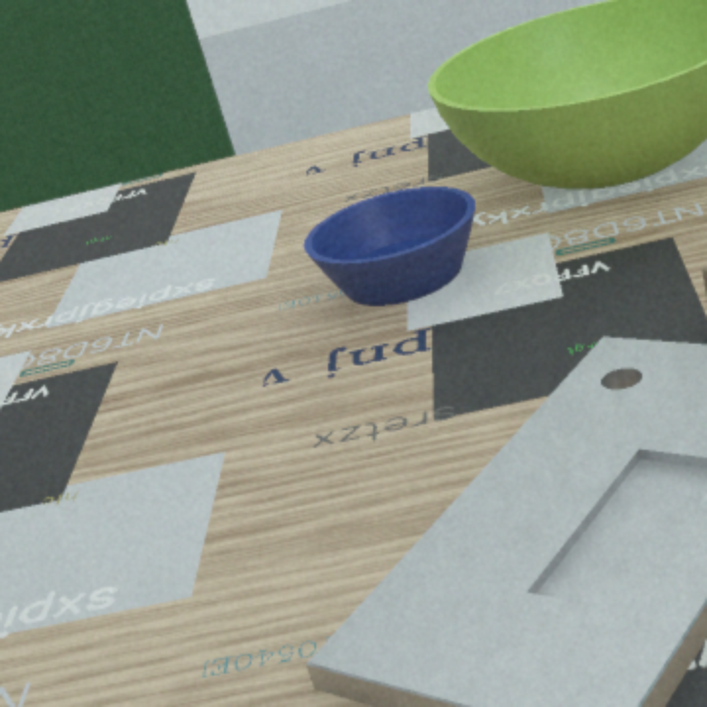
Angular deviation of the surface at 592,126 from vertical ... 17 deg
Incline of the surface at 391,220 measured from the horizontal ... 65 deg
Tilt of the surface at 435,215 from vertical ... 25 deg
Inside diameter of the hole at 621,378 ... 12 millimetres
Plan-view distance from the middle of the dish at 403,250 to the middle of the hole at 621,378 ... 147 millimetres
